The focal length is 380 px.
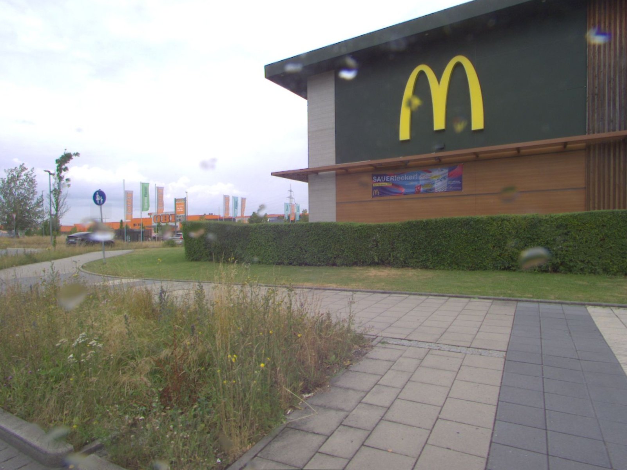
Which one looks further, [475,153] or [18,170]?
[18,170]

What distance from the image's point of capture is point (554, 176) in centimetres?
1444

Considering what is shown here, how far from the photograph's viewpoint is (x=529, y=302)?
6.30 metres

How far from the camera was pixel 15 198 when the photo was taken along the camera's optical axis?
52.4 metres

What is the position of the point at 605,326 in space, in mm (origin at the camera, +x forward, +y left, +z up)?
(4918, -3650, -1102)

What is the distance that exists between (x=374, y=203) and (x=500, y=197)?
5202 millimetres

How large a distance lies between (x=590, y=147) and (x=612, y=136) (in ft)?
3.63

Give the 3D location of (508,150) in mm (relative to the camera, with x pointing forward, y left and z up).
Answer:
(14688, -7288, 3042)

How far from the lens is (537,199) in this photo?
1471 centimetres

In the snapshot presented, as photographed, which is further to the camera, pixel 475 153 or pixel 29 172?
pixel 29 172

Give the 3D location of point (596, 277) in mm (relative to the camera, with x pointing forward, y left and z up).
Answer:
(8636, -6194, -910)

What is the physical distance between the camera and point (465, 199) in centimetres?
1598

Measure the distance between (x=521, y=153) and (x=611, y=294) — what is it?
9661 mm

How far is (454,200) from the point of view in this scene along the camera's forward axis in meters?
16.2

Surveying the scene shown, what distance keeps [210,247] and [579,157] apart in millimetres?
14237

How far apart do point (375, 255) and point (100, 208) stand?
36.3 ft

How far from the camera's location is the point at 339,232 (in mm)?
12132

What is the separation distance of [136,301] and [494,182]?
1416 centimetres

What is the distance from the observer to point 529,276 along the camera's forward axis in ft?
29.8

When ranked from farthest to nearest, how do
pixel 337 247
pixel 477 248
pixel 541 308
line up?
pixel 337 247, pixel 477 248, pixel 541 308

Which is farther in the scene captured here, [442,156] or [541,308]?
[442,156]

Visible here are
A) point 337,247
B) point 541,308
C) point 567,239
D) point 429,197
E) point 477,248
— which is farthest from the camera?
point 429,197

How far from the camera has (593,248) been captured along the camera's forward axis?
9025 mm
